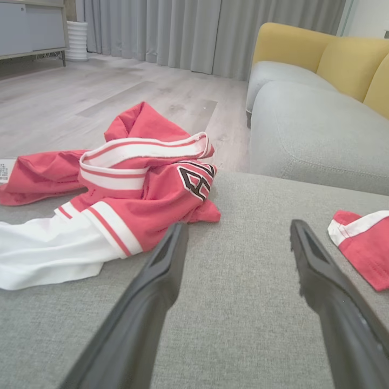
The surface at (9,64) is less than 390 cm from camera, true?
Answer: yep
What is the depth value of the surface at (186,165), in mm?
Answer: 267 mm
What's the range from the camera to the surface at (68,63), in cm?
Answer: 288.4 cm
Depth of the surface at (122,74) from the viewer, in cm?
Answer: 279.2 cm
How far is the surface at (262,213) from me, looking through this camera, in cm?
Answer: 30.9 cm
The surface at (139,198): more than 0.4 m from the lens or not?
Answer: nope
